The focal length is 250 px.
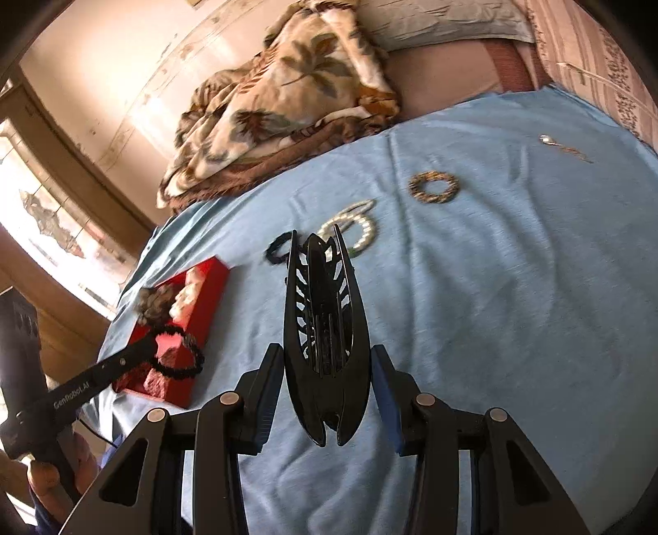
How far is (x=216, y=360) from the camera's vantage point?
0.28 meters

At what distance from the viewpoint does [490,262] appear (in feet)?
0.59

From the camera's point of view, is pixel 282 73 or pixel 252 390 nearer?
pixel 252 390

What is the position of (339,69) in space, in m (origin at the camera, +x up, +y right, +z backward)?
(0.422, 0.029, -0.363)

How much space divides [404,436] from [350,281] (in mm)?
81

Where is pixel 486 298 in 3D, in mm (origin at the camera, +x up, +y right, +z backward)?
(-11, 126, -167)

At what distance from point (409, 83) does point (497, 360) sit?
525mm

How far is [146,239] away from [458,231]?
1.46 m

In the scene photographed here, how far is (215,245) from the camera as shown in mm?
486

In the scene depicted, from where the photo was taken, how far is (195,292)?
0.34m

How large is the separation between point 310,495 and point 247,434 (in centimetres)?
13.6

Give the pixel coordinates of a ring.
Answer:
(181,350)

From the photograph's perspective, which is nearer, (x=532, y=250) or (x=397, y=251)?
(x=532, y=250)

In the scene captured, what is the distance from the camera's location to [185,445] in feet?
0.20

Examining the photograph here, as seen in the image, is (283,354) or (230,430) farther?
(283,354)

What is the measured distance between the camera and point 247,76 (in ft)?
1.41

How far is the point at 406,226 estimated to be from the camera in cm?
25.7

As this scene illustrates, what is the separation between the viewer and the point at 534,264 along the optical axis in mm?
153
